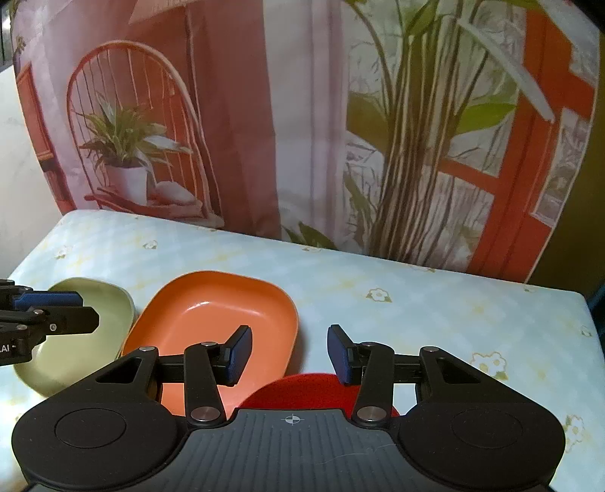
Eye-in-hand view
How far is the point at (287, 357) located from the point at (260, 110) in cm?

28.6

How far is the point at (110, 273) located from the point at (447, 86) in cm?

46.1

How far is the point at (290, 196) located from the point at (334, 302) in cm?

17.6

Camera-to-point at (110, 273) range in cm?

32.8

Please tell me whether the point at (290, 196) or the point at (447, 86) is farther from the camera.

point at (290, 196)

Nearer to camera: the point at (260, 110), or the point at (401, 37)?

point at (401, 37)

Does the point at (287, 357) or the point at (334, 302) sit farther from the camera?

point at (334, 302)

